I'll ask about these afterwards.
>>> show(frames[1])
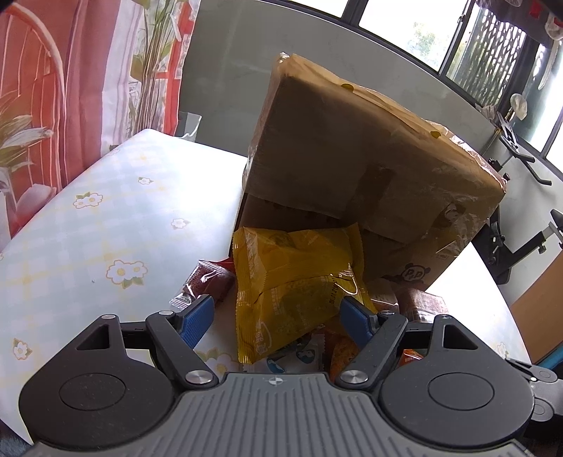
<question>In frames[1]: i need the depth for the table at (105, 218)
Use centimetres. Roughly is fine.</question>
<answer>Around 29 centimetres</answer>
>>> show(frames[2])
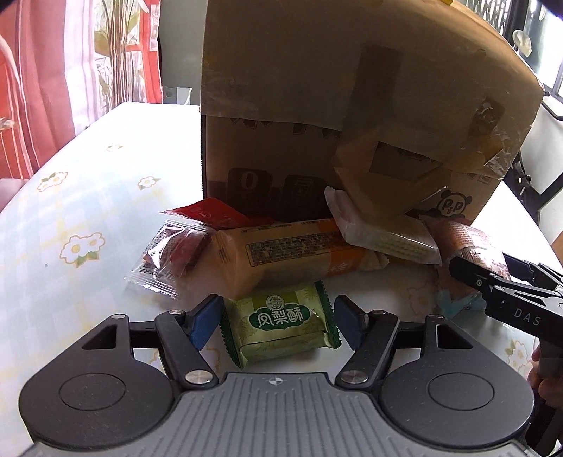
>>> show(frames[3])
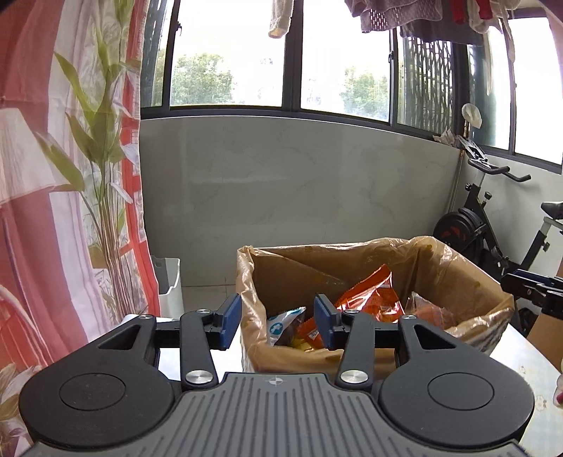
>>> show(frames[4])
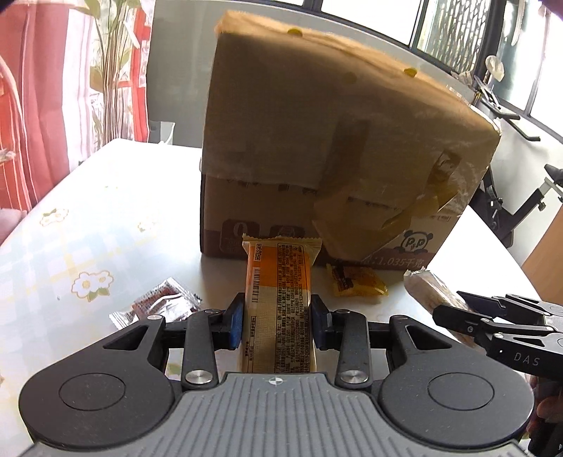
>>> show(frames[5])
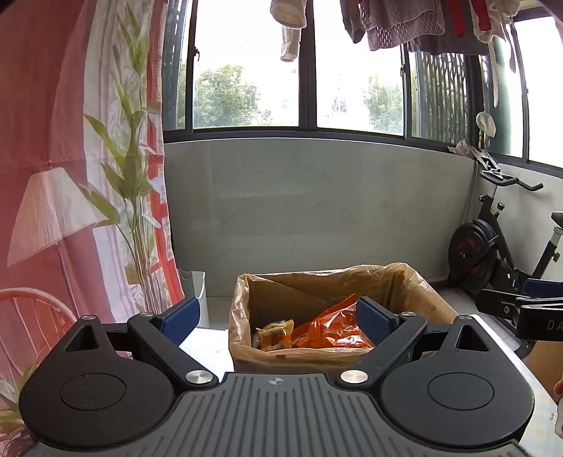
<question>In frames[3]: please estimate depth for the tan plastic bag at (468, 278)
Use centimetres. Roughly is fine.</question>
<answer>Around 28 centimetres</answer>
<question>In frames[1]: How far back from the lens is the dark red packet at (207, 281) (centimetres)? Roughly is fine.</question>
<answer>Around 26 centimetres</answer>
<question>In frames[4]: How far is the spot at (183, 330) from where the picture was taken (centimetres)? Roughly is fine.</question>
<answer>Around 9 centimetres</answer>
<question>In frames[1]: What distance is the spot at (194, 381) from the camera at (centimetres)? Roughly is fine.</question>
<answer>Around 6 centimetres</answer>
